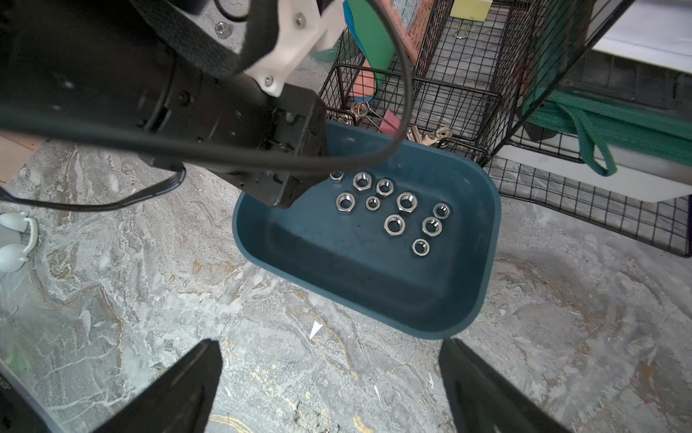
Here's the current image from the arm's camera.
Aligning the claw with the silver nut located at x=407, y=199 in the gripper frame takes 8.9 centimeters right and 3.0 centimeters down.
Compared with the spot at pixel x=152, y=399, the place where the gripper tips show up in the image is higher.
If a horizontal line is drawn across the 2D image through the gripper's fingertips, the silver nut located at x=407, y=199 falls above it.
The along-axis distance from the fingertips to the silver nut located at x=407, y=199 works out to 21.1 centimeters.
